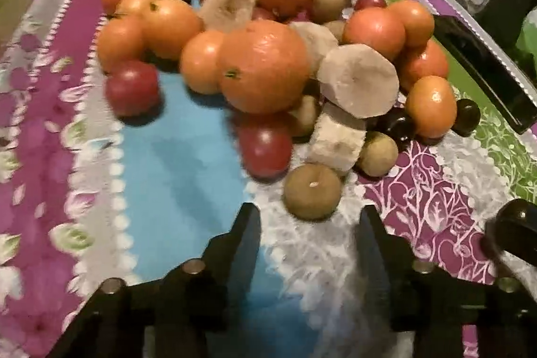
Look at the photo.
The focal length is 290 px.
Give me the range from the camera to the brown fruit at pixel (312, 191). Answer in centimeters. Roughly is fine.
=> Maybe 12cm.
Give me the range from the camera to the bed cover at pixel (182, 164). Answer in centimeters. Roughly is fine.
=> Maybe 13cm.
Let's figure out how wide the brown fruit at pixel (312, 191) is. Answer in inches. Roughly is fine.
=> Close to 1in.
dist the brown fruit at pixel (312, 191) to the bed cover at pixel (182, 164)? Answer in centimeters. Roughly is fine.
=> It comes to 6cm.
